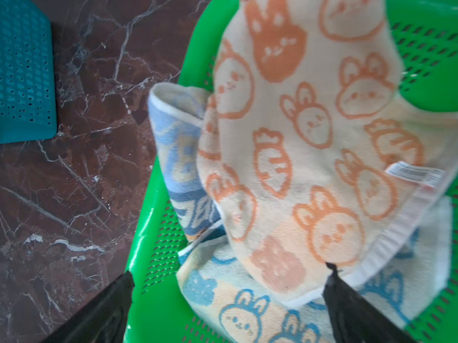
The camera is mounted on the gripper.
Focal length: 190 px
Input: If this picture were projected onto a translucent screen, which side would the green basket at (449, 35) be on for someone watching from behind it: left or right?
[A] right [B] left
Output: [B]
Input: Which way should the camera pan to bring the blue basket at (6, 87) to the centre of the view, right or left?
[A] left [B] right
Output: [A]
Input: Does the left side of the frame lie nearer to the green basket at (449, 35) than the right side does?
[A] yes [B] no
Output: [B]
